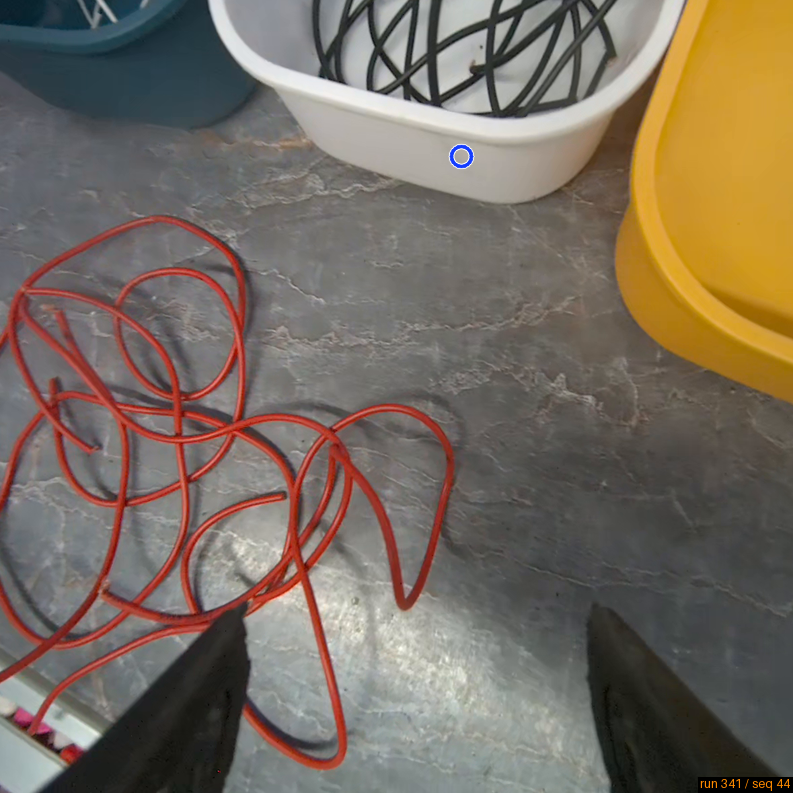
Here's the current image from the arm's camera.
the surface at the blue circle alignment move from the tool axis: Right: 2 cm, then up: 8 cm
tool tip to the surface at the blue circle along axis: 11 cm
